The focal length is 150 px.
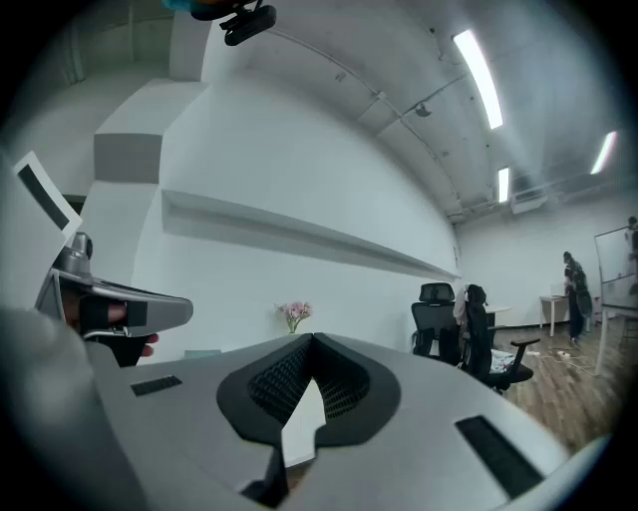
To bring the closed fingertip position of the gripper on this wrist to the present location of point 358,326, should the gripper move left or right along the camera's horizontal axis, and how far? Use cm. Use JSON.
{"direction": "right", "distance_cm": 31.1}

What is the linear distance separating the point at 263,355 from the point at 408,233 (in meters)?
1.74

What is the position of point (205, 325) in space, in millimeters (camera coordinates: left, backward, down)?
(519, -571, 318)

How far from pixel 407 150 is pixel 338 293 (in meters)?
2.32

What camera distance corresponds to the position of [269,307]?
754mm

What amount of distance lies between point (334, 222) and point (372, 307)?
77.5 cm

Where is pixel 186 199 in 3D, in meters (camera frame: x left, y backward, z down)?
(0.578, -0.519, -0.257)

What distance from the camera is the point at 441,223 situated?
260.1 centimetres

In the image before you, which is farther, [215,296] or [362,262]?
[362,262]

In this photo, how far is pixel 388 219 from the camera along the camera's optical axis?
4.174 feet

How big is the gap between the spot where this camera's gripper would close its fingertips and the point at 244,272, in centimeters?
71.2

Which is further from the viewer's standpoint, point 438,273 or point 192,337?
point 438,273

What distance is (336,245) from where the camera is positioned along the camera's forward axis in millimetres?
1080

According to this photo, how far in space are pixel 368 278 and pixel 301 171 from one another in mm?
941

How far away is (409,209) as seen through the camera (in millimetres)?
1639

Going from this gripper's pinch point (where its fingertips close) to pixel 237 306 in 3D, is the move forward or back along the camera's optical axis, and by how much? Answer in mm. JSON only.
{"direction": "forward", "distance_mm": 564}

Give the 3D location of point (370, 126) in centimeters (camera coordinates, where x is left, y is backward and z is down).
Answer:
(-65.4, -148.0, -163.4)

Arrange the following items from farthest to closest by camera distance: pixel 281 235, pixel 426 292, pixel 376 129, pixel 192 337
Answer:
pixel 376 129 > pixel 426 292 > pixel 281 235 > pixel 192 337

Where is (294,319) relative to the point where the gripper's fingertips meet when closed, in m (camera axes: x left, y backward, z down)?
(0.109, -0.610, 0.259)

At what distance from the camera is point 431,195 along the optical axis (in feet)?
8.56

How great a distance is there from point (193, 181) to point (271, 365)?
763mm

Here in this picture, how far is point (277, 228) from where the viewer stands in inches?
33.65

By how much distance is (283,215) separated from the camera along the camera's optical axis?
2.356 feet

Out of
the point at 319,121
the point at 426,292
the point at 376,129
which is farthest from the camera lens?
the point at 376,129

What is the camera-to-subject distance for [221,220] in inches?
27.24

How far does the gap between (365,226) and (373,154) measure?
40.37 inches

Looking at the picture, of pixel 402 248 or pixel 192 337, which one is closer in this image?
pixel 192 337
